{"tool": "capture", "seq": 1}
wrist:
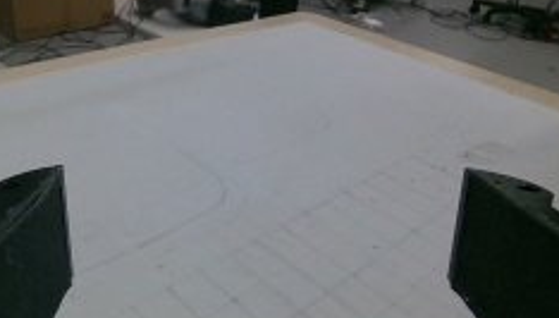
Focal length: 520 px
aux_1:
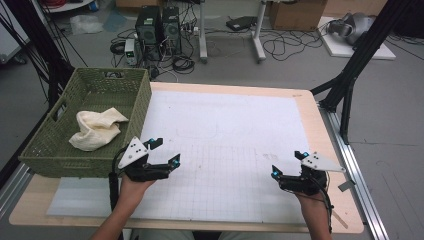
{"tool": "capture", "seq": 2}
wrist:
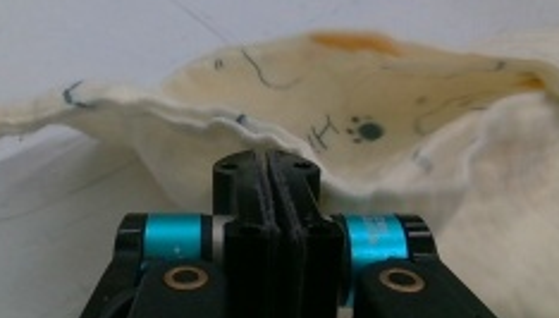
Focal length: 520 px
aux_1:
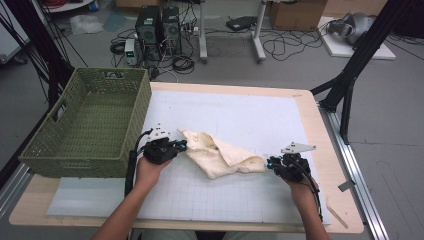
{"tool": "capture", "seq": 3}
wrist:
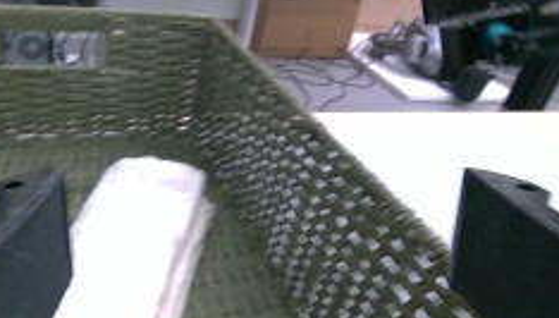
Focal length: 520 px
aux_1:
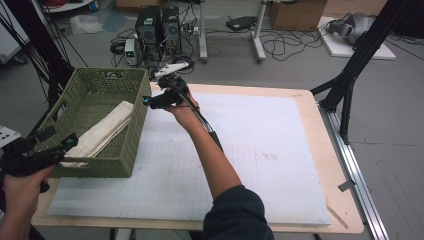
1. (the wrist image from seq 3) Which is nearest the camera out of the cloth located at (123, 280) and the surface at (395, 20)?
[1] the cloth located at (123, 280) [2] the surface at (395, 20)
1
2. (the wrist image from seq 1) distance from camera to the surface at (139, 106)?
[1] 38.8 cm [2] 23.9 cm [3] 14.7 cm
1
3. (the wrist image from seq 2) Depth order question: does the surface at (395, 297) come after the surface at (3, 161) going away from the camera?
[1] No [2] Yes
1
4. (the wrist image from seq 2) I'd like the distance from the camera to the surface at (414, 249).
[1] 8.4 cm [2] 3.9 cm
1
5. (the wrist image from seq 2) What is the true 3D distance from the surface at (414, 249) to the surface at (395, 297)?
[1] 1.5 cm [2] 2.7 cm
1
